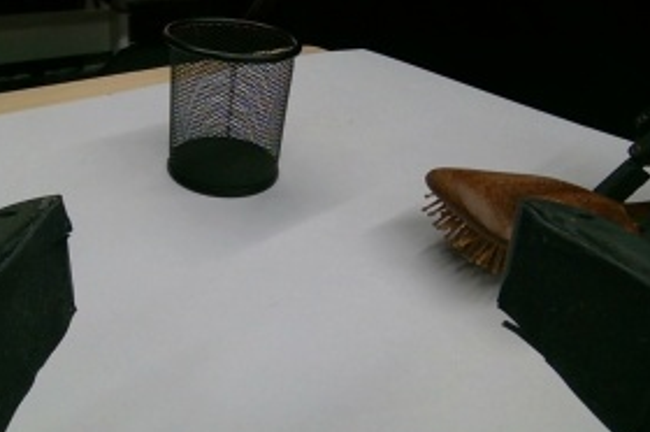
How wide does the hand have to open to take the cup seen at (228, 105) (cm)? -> 7.7 centimetres.
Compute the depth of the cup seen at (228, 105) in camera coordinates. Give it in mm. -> 313 millimetres.
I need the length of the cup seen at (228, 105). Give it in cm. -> 12.7 centimetres.
